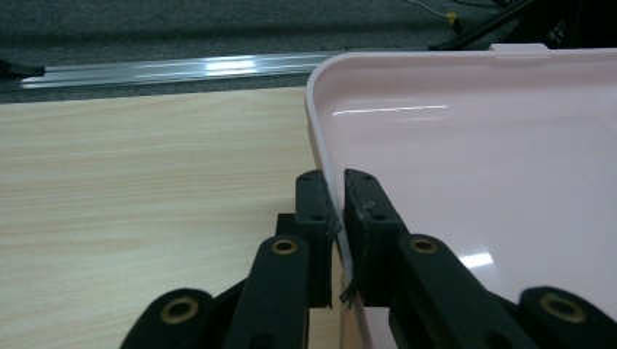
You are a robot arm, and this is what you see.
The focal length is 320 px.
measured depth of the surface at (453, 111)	198 mm
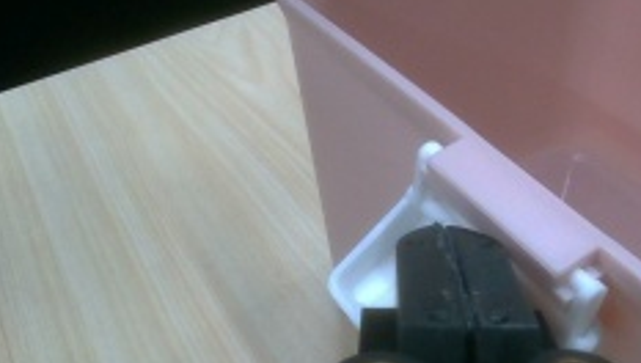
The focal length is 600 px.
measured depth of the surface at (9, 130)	342 mm
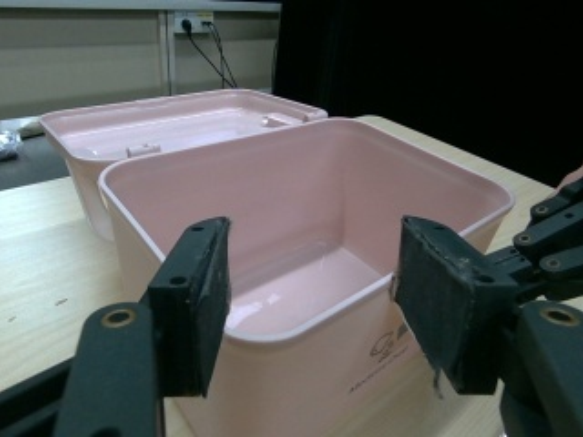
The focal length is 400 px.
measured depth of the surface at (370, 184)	346 mm
